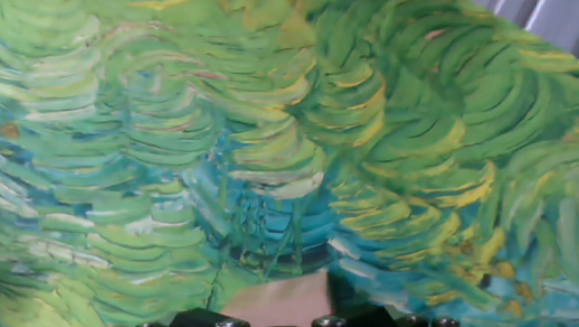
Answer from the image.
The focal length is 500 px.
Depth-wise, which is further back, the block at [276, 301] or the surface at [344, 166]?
surface at [344, 166]
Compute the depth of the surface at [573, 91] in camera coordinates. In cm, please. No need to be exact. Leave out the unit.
32
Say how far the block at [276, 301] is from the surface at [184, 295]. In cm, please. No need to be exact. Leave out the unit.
8
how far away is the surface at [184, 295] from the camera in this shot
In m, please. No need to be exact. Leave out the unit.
0.33
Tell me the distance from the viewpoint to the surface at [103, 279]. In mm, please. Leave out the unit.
337
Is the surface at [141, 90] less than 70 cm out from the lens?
Yes
